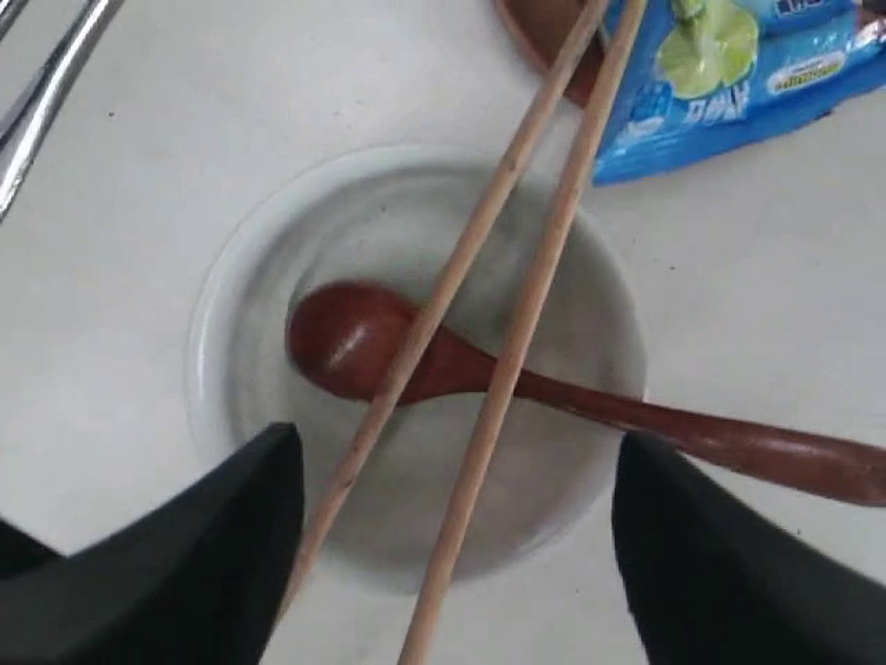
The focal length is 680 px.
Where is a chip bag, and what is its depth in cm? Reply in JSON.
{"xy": [724, 75], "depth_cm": 18.7}
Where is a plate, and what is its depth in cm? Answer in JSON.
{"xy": [377, 215], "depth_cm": 22.2}
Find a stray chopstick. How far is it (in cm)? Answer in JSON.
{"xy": [576, 173], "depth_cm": 18.6}
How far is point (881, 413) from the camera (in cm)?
25.7
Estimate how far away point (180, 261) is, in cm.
23.8
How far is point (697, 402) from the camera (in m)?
0.254
